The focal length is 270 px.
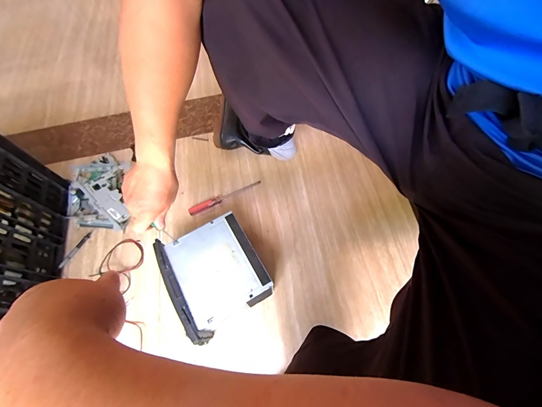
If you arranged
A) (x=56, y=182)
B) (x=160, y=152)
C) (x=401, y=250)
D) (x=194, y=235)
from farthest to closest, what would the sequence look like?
1. (x=56, y=182)
2. (x=401, y=250)
3. (x=194, y=235)
4. (x=160, y=152)

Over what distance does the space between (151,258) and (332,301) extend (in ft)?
1.474

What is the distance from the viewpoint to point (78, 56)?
1.059 metres

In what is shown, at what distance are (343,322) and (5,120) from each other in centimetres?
123.4

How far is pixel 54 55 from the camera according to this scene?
1.080 m

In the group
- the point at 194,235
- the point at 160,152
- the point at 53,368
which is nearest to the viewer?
the point at 53,368

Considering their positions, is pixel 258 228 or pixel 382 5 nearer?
pixel 382 5

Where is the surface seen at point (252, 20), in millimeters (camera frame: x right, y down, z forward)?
(-23, -220, 325)

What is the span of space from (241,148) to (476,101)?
1.968ft

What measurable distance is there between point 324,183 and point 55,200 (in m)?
0.699

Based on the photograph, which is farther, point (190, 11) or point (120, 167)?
point (120, 167)

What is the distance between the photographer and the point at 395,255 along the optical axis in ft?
2.038

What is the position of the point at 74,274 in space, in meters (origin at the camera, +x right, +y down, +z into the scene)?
(-0.483, 0.174, 0.663)

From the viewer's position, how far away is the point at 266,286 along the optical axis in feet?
1.676

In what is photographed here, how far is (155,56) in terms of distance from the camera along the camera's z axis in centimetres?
32.1

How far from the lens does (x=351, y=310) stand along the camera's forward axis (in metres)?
0.584

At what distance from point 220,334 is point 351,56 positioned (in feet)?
1.868

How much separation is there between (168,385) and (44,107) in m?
1.181

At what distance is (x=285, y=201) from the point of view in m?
0.701

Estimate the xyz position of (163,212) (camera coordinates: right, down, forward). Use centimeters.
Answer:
(-17.9, 1.4, 45.1)

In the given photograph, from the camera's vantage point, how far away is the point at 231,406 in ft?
0.292

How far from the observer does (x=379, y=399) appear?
3.95 inches

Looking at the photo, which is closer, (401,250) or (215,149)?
(401,250)
